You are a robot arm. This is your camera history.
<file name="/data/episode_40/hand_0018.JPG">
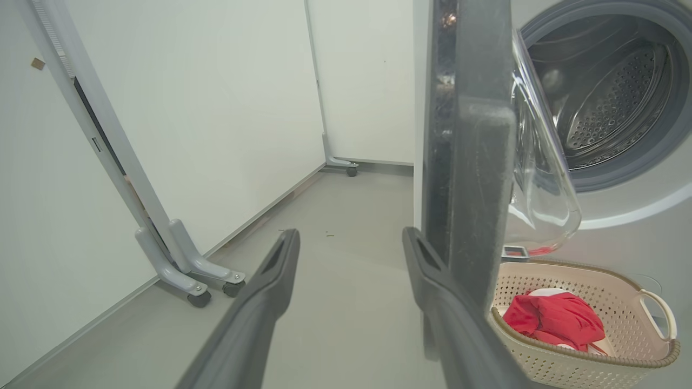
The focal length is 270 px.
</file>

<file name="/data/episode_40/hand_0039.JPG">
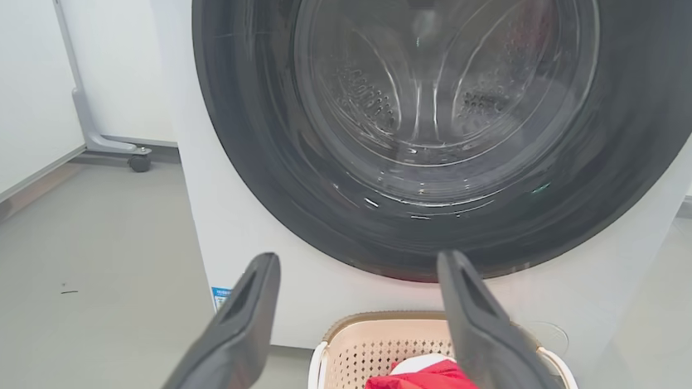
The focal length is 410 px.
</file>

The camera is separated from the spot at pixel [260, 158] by 45 cm.
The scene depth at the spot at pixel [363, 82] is 46 cm.
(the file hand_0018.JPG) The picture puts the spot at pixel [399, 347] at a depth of 54 cm.
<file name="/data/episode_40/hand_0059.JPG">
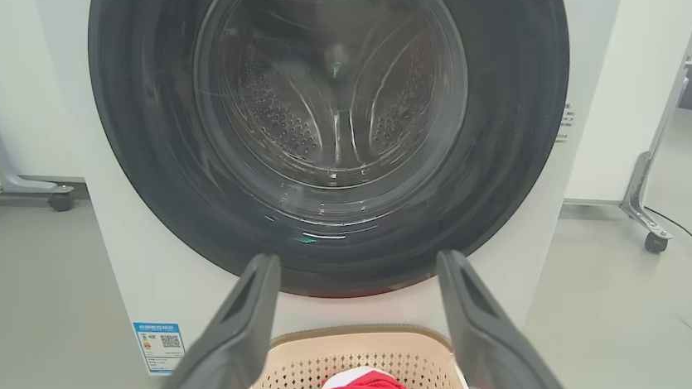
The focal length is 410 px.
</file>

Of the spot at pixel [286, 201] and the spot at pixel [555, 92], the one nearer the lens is the spot at pixel [555, 92].
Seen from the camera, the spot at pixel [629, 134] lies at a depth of 112 cm.
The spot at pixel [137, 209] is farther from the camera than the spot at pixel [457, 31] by 8 cm.
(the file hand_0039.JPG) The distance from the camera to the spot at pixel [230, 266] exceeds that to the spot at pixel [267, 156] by 8 cm.
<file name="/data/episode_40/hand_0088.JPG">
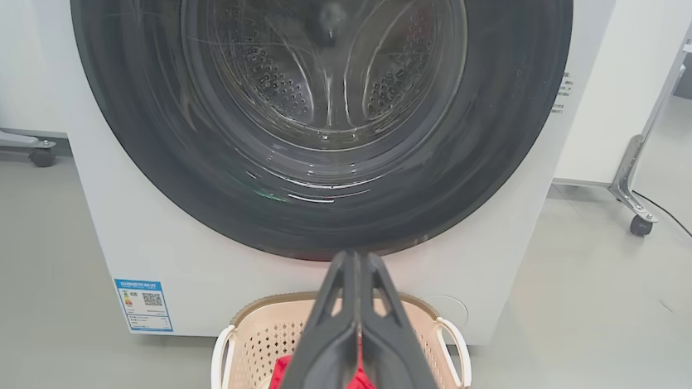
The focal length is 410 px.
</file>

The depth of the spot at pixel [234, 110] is 46 cm.
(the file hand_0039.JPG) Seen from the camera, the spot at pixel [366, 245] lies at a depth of 48 cm.
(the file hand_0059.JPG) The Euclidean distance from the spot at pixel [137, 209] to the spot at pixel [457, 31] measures 42 cm.
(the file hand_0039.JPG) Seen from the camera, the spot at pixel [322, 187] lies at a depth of 47 cm.
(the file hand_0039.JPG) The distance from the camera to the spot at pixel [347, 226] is 48 cm.
